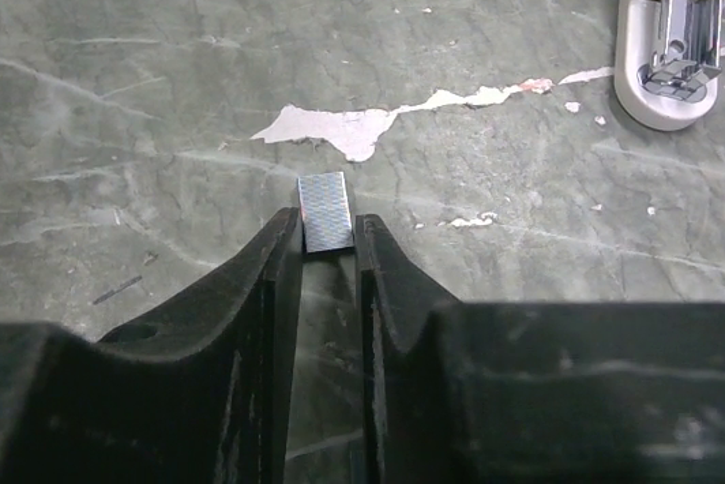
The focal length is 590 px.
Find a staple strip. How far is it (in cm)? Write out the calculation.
Location: (325, 210)
Endpoints: (320, 174), (331, 251)
Apparent span = √((331 − 320)² + (251 − 174)²) = 78 px
Real span ≈ 2.1 cm
Distance from the camera = focal length × real span / apparent span = 590 × 2.1 / 78 = 15.9 cm
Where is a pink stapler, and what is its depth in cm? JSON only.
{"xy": [680, 8], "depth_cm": 16.7}
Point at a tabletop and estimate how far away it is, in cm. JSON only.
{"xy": [104, 34], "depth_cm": 17.4}
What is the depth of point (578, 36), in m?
0.182
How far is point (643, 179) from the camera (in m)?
0.165
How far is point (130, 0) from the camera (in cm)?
17.9
